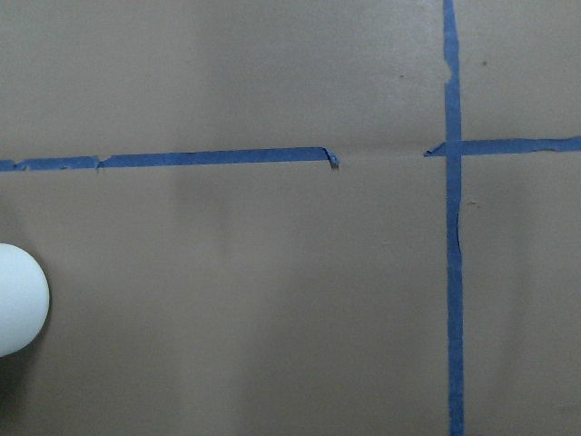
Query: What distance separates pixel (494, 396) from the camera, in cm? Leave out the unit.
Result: 27.7
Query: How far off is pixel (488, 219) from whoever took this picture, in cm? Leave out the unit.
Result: 28.1
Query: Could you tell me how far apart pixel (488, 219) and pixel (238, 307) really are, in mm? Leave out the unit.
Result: 185
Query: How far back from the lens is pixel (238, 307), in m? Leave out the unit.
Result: 0.309
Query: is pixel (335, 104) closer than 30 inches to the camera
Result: Yep
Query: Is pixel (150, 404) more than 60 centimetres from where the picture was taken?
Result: Nope
